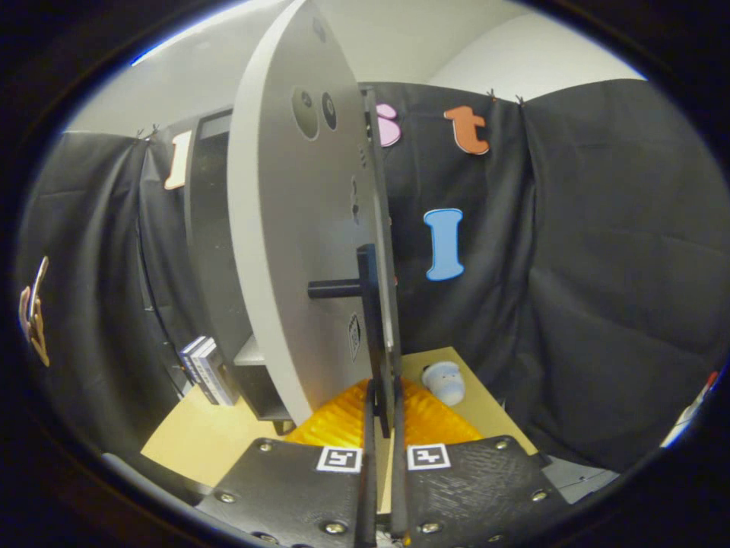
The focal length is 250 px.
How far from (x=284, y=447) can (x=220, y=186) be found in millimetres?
619

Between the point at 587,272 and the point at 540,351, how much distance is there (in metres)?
0.515

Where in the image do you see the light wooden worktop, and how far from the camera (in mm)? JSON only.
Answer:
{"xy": [214, 438], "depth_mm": 492}

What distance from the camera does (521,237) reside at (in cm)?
91.9

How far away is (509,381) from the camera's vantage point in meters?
1.117

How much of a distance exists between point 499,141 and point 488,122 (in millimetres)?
113

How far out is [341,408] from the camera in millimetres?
100

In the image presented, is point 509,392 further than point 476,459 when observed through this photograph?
Yes

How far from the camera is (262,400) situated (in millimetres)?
519

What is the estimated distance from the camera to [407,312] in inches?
39.77

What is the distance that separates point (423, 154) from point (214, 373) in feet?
3.805

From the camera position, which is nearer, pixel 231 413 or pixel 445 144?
pixel 231 413

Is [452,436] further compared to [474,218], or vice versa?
[474,218]

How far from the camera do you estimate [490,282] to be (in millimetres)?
964

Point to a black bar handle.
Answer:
(350, 288)

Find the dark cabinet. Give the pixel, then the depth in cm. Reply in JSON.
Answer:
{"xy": [205, 243], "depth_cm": 42.6}

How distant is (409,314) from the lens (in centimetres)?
101.3

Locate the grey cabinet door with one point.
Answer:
[290, 228]

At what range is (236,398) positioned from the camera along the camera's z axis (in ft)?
2.278

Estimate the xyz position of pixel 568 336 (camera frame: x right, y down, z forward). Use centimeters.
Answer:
(80.9, 28.2, 72.1)

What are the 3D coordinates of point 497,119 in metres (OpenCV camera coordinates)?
(0.558, -0.794, 0.775)
